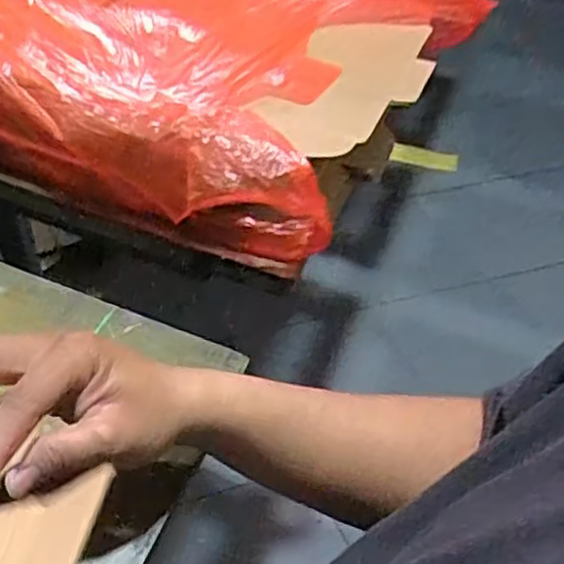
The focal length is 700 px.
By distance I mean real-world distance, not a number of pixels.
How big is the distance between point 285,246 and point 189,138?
0.111m

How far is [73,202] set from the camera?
1.773ft

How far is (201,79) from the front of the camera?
0.569 meters

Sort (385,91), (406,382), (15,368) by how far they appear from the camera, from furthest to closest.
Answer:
(406,382), (385,91), (15,368)

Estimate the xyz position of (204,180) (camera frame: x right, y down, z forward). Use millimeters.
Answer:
(-51, -61, 456)

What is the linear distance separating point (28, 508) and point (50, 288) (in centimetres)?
22.6

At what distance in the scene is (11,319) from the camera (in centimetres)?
43.6

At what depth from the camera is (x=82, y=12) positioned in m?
0.632

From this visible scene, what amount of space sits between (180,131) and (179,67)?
139 mm

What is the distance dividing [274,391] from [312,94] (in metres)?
0.297

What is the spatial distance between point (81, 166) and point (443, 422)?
0.306 meters

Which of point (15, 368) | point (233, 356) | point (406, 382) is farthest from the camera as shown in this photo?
point (406, 382)

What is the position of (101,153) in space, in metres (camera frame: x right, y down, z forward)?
(-0.126, -0.088, 0.496)

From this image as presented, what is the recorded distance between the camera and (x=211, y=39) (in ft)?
2.021

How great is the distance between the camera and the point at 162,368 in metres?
0.331

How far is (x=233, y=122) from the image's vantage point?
18.76 inches

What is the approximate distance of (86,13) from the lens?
63.2cm

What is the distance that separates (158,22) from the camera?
641 millimetres

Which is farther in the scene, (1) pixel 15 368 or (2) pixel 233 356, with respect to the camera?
(2) pixel 233 356

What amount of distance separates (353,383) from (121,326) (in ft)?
5.177

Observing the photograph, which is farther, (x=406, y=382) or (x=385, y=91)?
(x=406, y=382)

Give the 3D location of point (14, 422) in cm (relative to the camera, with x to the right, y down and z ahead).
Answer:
(-11.3, 5.8, 27.9)

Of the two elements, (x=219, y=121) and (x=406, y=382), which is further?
(x=406, y=382)
